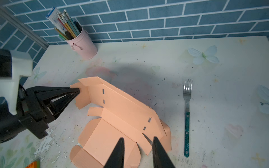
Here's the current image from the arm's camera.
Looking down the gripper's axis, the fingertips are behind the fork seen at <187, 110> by 0.18 m.
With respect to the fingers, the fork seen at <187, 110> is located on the right.
